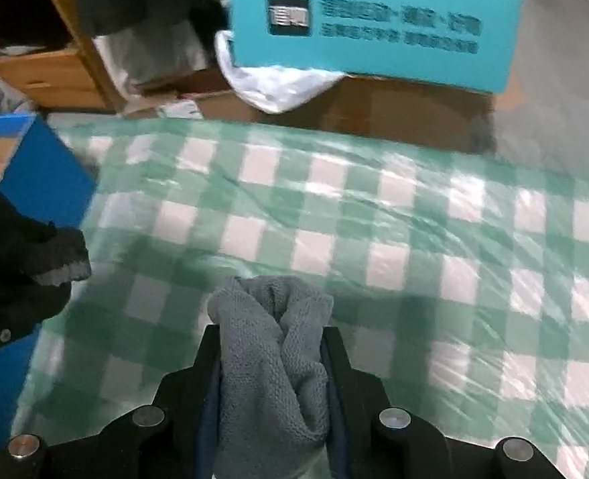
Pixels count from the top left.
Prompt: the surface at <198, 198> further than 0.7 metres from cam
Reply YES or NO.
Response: NO

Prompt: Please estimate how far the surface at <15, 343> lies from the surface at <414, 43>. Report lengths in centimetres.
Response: 50.9

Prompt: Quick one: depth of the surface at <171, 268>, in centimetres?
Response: 32.5

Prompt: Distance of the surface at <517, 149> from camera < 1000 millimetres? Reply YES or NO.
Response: YES

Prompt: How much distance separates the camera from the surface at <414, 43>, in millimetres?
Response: 429

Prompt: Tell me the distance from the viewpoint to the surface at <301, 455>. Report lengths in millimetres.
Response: 93

